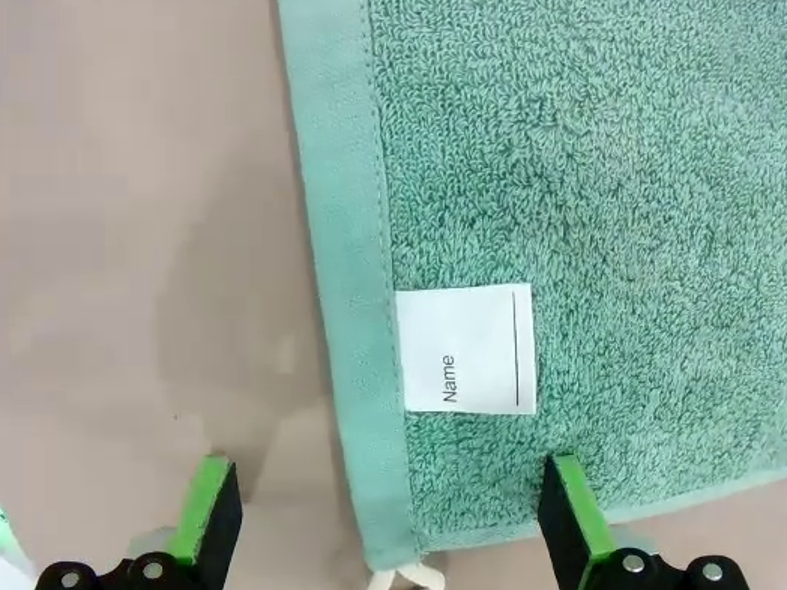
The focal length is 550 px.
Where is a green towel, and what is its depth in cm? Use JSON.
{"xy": [612, 134], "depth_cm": 11.2}
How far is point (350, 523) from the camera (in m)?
0.152
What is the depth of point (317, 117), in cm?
11.2
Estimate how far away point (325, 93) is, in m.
0.110
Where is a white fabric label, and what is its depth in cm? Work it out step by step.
Location: (467, 355)
Edges: (401, 357), (534, 348)
Span in the image = sqrt((534 - 401)**2 + (357 - 348)**2) = 133 px
Real span ~ 3.3 cm
Distance = focal length * real span / span in the image = 550 * 3.3 / 133 = 13.6 cm
